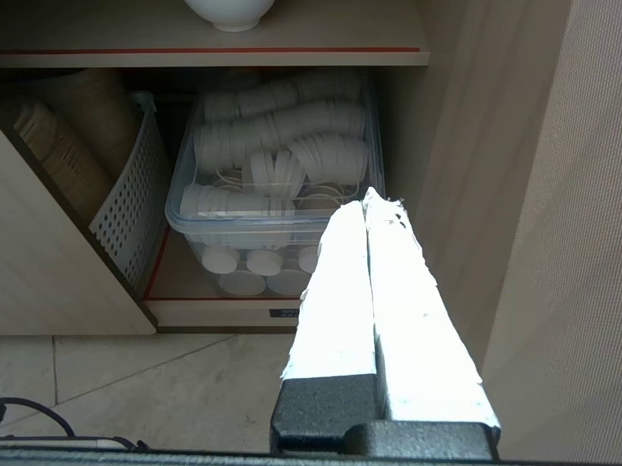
Operator: Can you measure the white perforated basket located at (x=131, y=193) to the spot at pixel (x=576, y=256)? Measure in inches. No need to be exact.
Robot: The white perforated basket located at (x=131, y=193) and the spot at pixel (x=576, y=256) sit about 26 inches from each other.
Operator: Can you measure the spot at pixel (x=235, y=445) to the spot at pixel (x=508, y=197)? Measure in inches. No need to be exact.
Robot: The spot at pixel (x=235, y=445) and the spot at pixel (x=508, y=197) sit about 24 inches from each other.
Operator: Can you measure the spot at pixel (x=131, y=331) to the spot at pixel (x=447, y=65)? Measure in inches. No need to be exact.
Robot: The spot at pixel (x=131, y=331) and the spot at pixel (x=447, y=65) sit about 26 inches from each other.
Operator: Can you measure the spot at pixel (x=499, y=32) to the spot at pixel (x=568, y=164)? Measure in inches. No need to be exact.
Robot: The spot at pixel (x=499, y=32) and the spot at pixel (x=568, y=164) sit about 4 inches from each other.
Operator: Compare the depth of the white perforated basket located at (x=131, y=193) and the spot at pixel (x=447, y=65); which is closer to the camera?
Robot: Between the white perforated basket located at (x=131, y=193) and the spot at pixel (x=447, y=65), the one that comes first in depth is the spot at pixel (x=447, y=65).
Operator: depth check: the spot at pixel (x=508, y=197) vs the spot at pixel (x=131, y=331), which is farther
Robot: As for the spot at pixel (x=508, y=197) and the spot at pixel (x=131, y=331), the farther away is the spot at pixel (x=131, y=331).
